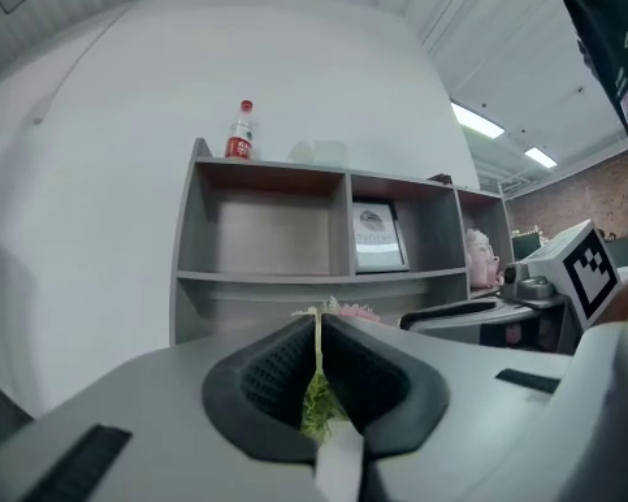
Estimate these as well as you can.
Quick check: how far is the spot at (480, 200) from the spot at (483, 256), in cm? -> 20.4 cm
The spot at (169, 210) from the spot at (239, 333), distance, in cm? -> 52.3 cm
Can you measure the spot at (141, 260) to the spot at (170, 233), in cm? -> 11.1 cm
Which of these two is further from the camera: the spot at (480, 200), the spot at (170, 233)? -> the spot at (480, 200)
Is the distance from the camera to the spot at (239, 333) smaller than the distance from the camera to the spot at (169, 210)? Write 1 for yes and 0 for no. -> 1
